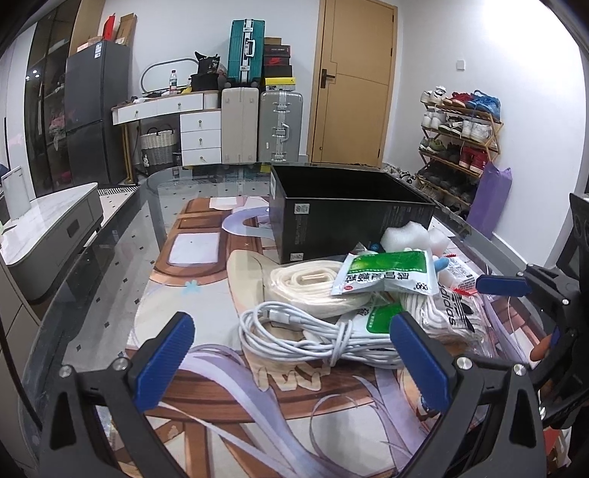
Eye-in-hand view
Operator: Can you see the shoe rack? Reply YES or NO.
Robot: YES
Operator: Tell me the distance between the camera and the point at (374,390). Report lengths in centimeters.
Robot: Around 12.5 cm
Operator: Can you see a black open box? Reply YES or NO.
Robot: YES
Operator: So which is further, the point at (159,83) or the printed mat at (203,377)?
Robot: The point at (159,83)
